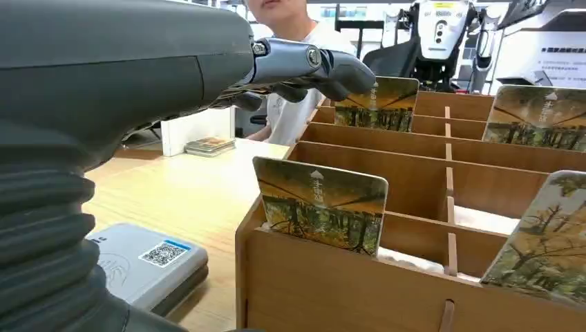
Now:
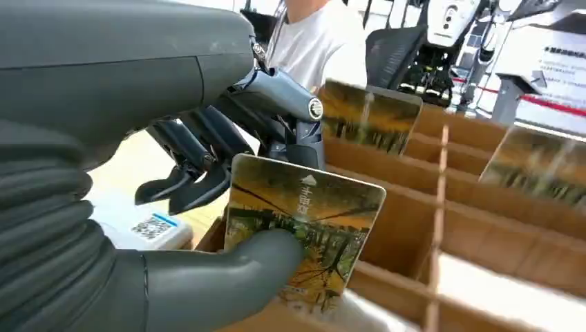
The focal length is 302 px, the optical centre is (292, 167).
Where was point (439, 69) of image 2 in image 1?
[439, 82]
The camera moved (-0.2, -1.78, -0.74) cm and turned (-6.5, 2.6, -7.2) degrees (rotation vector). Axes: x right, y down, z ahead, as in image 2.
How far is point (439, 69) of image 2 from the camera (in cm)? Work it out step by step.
In image 1: (439, 82)
Lens distortion: small
With the camera's turn undone = (439, 82) rotated by (6.5, -2.6, 7.2) degrees = (439, 65)
Shift in y = 65 - 69 = -4 px, too small to triangulate
Depth ≈ 161.5 cm
